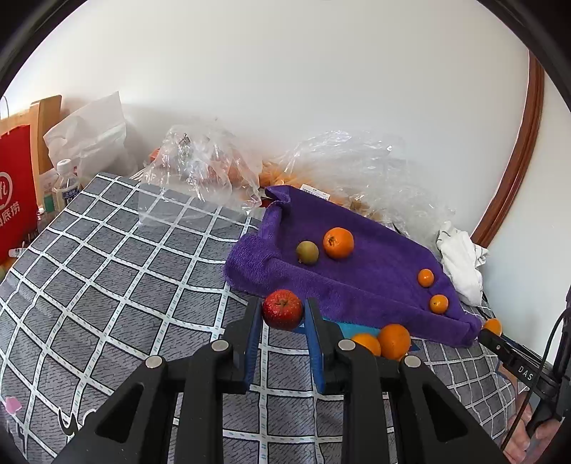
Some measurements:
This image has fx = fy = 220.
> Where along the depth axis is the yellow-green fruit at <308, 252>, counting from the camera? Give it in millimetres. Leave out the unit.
253
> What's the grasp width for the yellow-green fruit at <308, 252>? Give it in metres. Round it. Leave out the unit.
0.03
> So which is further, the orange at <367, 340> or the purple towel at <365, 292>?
purple towel
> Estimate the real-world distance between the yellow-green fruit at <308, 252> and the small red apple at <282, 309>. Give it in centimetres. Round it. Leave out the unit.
15
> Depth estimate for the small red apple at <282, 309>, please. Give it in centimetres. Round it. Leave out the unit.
11
